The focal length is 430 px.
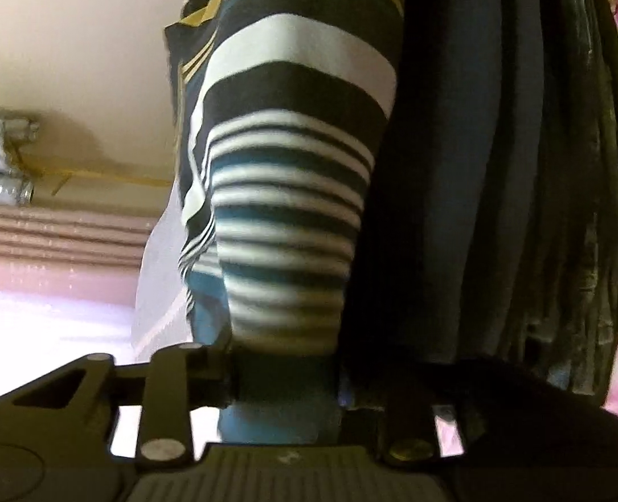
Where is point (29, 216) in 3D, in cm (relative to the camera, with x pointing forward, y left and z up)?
(140.4, 109.2, 12.4)

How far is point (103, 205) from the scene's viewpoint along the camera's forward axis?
166.9cm

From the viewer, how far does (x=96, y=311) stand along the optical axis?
1490 mm

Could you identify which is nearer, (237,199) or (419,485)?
(419,485)

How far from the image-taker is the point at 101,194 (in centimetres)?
168.4

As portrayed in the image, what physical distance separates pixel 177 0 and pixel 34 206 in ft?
3.163

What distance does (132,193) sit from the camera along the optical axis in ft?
5.842

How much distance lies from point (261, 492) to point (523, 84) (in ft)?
0.570

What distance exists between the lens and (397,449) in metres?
0.064

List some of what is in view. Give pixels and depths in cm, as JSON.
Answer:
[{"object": "striped garment", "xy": [296, 180], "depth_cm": 10.2}, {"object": "cream wall", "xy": [11, 32], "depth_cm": 104.7}]

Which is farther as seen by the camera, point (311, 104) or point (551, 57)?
point (551, 57)

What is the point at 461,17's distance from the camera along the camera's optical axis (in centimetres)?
14.2

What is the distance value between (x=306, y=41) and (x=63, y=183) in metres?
1.811

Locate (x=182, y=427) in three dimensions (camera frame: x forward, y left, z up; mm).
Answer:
(69, 22, -32)

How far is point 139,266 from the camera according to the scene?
63.21 inches

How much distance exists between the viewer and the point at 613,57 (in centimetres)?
23.4

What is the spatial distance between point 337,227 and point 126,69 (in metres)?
1.568

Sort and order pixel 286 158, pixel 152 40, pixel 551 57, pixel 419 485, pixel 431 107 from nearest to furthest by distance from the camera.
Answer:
1. pixel 419 485
2. pixel 286 158
3. pixel 431 107
4. pixel 551 57
5. pixel 152 40
